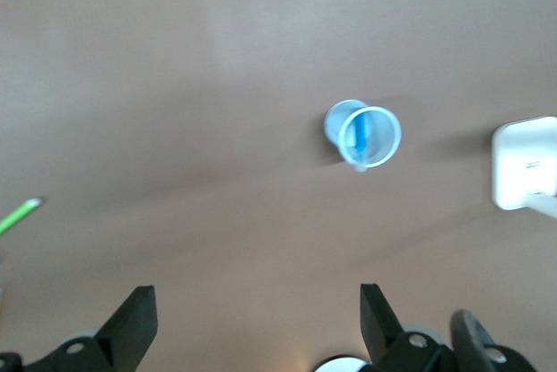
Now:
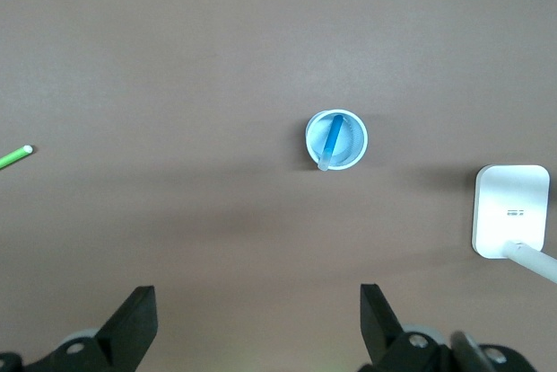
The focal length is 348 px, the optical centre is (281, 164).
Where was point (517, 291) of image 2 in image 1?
[535, 232]
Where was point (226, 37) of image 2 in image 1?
[226, 41]
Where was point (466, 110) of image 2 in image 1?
[481, 74]
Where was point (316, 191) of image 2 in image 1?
[344, 182]
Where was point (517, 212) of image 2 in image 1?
[535, 164]
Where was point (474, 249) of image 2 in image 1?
[496, 204]
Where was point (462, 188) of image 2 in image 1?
[481, 150]
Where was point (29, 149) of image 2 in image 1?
[36, 202]
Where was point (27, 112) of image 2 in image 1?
[21, 163]
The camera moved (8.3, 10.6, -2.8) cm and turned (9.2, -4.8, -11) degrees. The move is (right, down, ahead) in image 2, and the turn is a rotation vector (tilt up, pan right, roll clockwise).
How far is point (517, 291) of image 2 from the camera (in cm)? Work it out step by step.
Same point in image 1: (535, 232)
Lens distortion: small
Corrected for the turn = (535, 232) rotated by (-9.2, 4.8, 11) degrees = (574, 357)
Parallax in y = 357 - 291 = 66 px
Pixels from centre = 357 - 164 = 193 px
Depth = (focal length · move down - pixels from centre · move ahead) / parallax = (348 · 10.6 - 193 · (-2.8)) / 66 = (3688.8 - (-540.4)) / 66 = 4229.2 / 66 = 64.1 cm
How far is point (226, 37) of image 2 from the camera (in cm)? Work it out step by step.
Same point in image 1: (226, 41)
Lens distortion: small
Corrected for the turn = (226, 41) rotated by (-9.2, 4.8, 11) degrees = (275, 96)
Parallax in y = 96 - 37 = 59 px
Pixels from centre = 96 - 164 = -68 px
Depth = (focal length · move down - pixels from centre · move ahead) / parallax = (348 · 10.6 - (-68) · (-2.8)) / 59 = (3688.8 - 190.4) / 59 = 3498.4 / 59 = 59.3 cm
